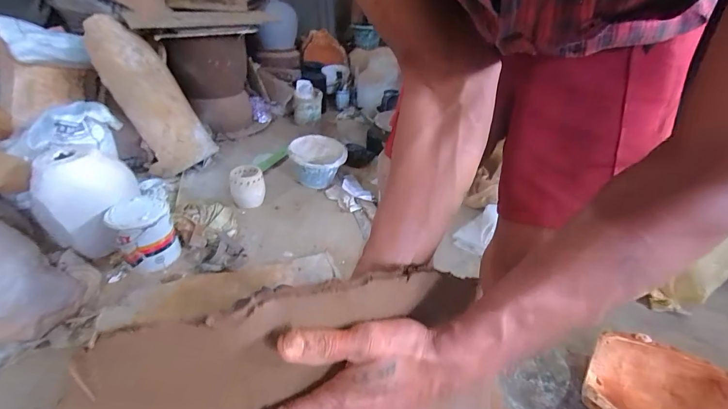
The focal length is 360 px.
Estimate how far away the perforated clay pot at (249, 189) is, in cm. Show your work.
Edge pixels: (247, 164), (247, 208)
Physical size: about 18.9 cm
Size in the image = 208 - 164 = 44 px
Distance from the camera = focal length * physical size / size in the image = 360 * 18.9 / 44 = 154.6 cm
